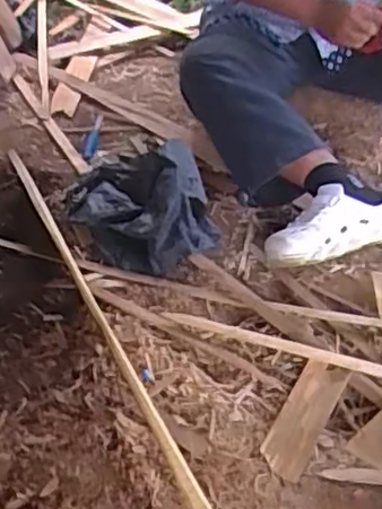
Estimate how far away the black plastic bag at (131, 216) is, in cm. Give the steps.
Edges: (67, 220), (202, 180)
True size ≈ 23.6 cm
Size in the image = √((202 − 67)² + (220 − 180)²) = 141 px
Focal length ≈ 700 px
Distance from the camera = focal length × true size ÷ size in the image = 700 × 23.6 ÷ 141 = 117.2 cm
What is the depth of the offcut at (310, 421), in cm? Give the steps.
Edges: (328, 365), (274, 474)
True size ≈ 15.8 cm
Size in the image = √((328 − 274)² + (474 − 365)²) = 122 px
Distance from the camera = focal length × true size ÷ size in the image = 700 × 15.8 ÷ 122 = 90.7 cm
